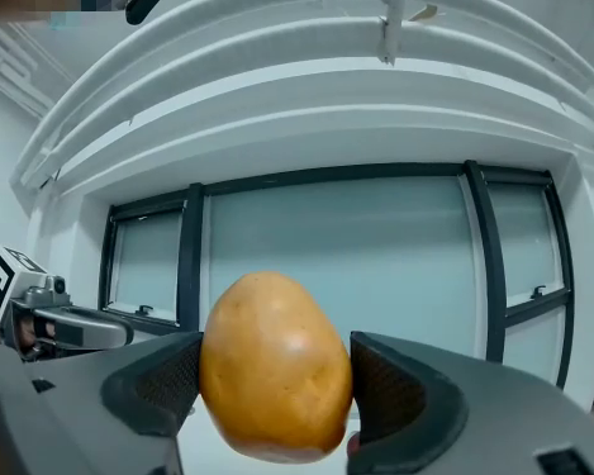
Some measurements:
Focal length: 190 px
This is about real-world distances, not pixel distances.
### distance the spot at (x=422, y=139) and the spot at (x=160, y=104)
1323 millimeters

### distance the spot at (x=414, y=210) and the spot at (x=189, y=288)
1349 millimeters

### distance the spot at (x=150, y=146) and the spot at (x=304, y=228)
1096 millimeters

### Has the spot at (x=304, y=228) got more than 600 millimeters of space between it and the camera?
yes

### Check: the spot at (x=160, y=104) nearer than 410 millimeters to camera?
no

